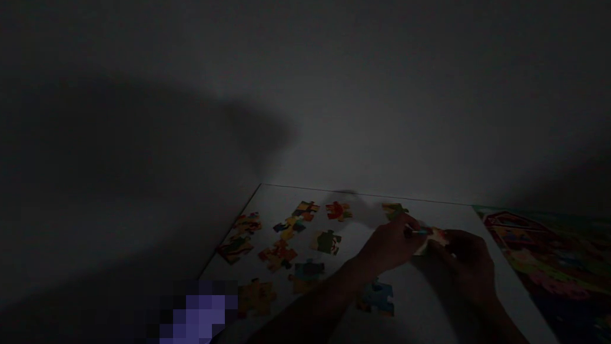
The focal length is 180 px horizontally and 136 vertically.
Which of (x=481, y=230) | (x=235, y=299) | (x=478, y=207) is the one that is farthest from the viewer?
(x=478, y=207)

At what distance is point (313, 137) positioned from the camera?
1.612 ft

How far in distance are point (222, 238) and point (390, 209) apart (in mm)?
405

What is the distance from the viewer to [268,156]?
0.499m

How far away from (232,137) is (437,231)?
0.518 metres

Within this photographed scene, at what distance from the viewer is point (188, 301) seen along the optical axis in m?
0.281

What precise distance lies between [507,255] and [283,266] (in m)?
0.454

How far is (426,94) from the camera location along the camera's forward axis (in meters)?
0.460

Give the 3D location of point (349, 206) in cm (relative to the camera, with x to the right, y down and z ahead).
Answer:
(11.4, 11.7, 46.8)

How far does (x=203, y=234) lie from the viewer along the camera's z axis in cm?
42.2

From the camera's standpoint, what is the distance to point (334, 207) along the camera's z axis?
46.7cm

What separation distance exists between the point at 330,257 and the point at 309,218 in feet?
0.384

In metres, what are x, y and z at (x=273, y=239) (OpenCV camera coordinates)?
(-0.066, 0.193, 0.403)

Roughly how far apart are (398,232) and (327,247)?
0.160m

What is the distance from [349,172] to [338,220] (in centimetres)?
16.6

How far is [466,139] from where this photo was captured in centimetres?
46.3

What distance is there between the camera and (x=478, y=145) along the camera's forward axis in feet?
1.515

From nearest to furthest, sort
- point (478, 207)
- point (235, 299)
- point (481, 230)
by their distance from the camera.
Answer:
point (235, 299)
point (481, 230)
point (478, 207)

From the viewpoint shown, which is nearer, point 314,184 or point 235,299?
point 235,299

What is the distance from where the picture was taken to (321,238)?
39.6 centimetres

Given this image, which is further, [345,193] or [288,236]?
[345,193]

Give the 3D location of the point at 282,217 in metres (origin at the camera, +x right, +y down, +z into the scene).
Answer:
(-0.053, 0.145, 0.448)

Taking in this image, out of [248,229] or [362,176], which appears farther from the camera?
[362,176]
